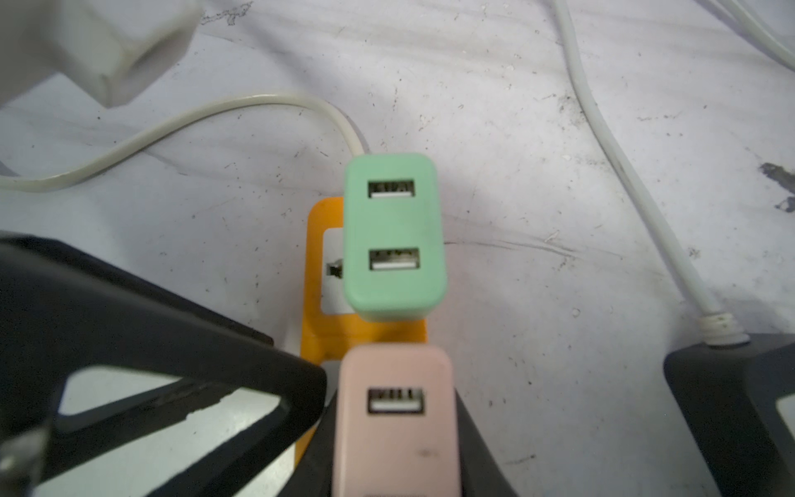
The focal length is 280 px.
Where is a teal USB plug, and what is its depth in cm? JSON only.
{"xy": [393, 240], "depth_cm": 7.0}
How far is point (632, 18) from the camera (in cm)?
19.7
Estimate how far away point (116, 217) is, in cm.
15.8
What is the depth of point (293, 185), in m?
0.162
